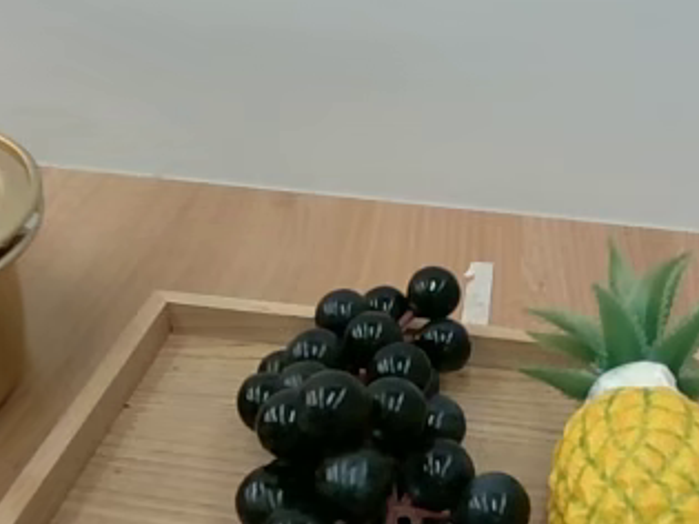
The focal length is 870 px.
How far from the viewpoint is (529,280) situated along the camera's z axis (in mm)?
421

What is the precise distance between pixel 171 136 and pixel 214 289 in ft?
0.40

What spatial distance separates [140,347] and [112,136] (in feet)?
0.67

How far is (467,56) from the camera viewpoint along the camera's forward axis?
0.45m

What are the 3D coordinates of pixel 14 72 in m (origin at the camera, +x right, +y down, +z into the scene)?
(-0.173, -0.098, 0.504)

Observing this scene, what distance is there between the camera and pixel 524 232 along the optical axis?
464 millimetres

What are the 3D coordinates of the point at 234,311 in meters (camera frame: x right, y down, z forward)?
(-0.045, 0.021, 0.358)

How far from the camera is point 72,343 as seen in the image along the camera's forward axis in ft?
1.25

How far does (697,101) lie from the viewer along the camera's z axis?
43.3 cm

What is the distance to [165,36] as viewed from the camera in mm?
476

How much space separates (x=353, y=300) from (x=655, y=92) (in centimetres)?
22.0

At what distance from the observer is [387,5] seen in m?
0.44

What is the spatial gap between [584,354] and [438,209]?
0.20 meters

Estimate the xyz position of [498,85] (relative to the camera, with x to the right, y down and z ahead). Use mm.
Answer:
(77, -91, 451)

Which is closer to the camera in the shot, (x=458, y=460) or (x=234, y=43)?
(x=458, y=460)

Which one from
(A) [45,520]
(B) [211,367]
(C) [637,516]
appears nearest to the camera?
(C) [637,516]

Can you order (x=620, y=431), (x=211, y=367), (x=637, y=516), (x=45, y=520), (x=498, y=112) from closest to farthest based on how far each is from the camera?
1. (x=637, y=516)
2. (x=620, y=431)
3. (x=45, y=520)
4. (x=211, y=367)
5. (x=498, y=112)

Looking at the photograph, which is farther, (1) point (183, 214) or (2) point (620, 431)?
(1) point (183, 214)

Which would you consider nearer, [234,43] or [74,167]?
[234,43]

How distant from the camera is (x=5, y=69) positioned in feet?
1.65

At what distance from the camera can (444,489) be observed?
0.785 ft
